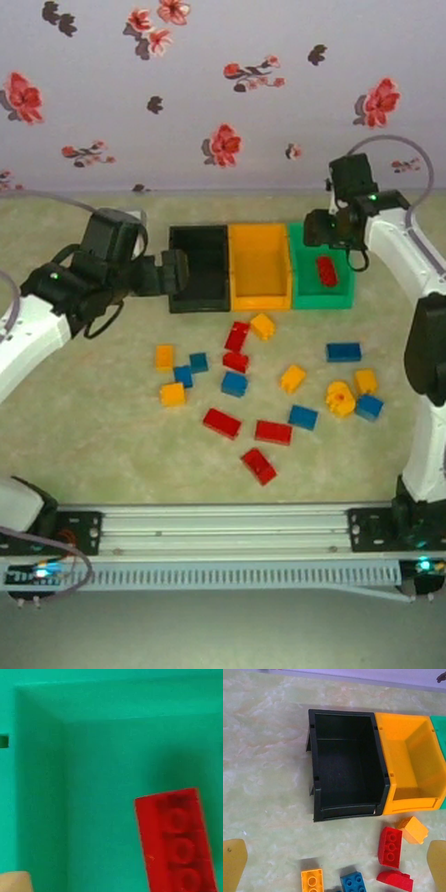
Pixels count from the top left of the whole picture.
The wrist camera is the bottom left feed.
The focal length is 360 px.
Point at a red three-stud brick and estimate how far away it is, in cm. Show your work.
Pixel: (177, 854)
Opposite edges: (146, 862), (209, 849)
Apparent size = √((209 - 146)² + (862 - 849)²) = 64 px
Actual size ≈ 3.4 cm
Distance = focal length × actual size / apparent size = 360 × 3.4 / 64 = 19.1 cm
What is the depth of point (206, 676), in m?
0.158
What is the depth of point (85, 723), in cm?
23.4
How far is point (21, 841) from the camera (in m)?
0.157
